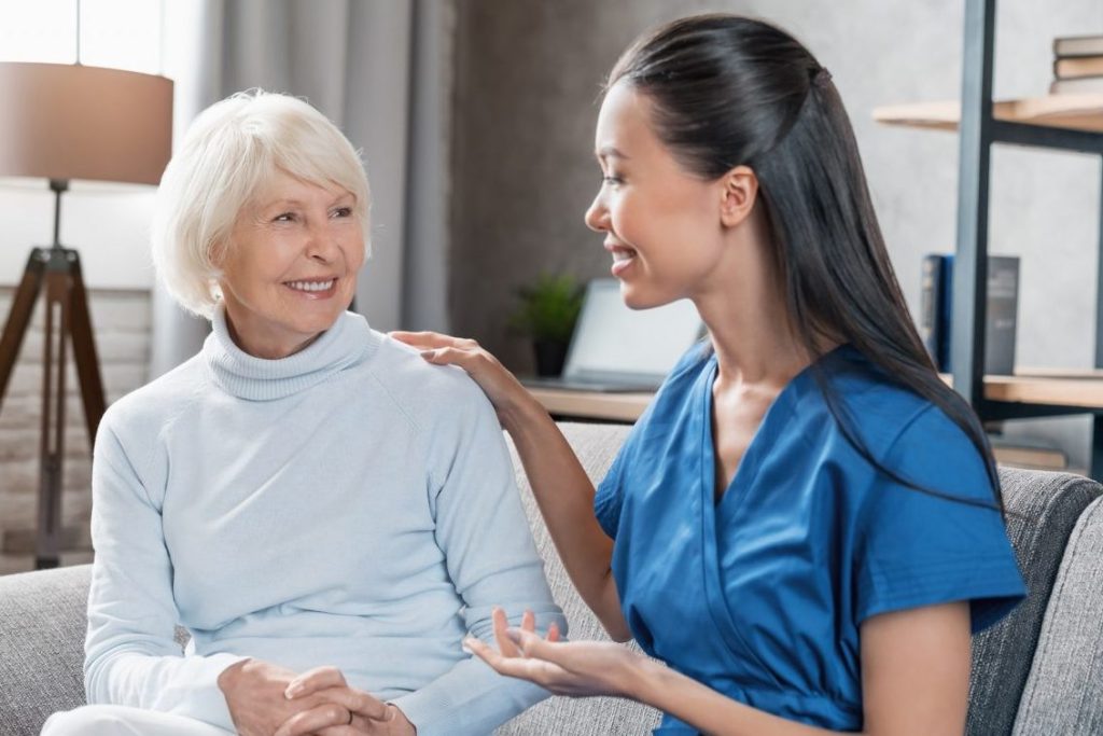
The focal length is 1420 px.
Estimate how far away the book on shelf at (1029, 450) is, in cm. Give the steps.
Opposite edges: (992, 450), (1067, 457)
Real size ≈ 15.6 cm
Apparent size = √((1067 − 992)² + (457 − 450)²) = 75 px
Distance = focal length × real size / apparent size = 1420 × 15.6 / 75 = 295.4 cm
